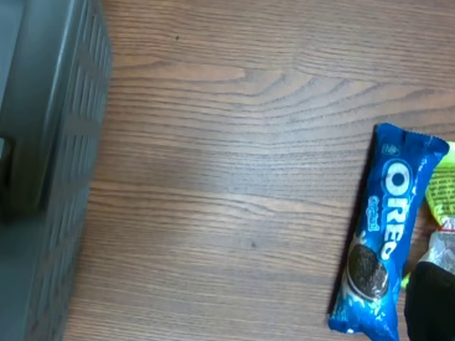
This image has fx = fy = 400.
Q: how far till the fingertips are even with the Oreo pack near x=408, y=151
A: About 10.0 in.
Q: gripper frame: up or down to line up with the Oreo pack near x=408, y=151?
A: Down.
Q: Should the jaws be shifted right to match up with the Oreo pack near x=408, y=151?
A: yes
